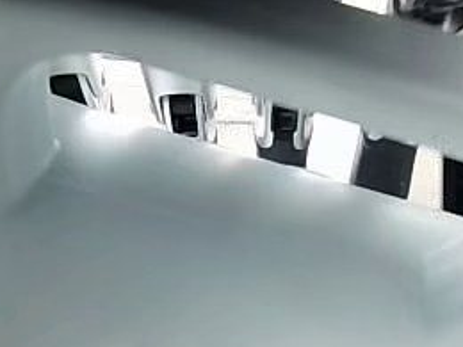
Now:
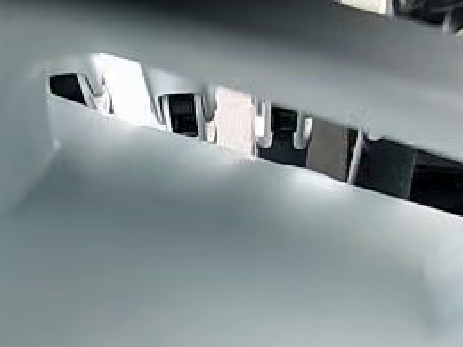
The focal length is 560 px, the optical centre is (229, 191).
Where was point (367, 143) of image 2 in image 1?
on the gripper
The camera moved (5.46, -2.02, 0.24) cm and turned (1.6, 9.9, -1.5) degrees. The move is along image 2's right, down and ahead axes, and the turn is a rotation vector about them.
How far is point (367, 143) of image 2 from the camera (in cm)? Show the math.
Same point in image 1: it moves with the camera, so can't triangulate
Depth ~ 12.4 cm
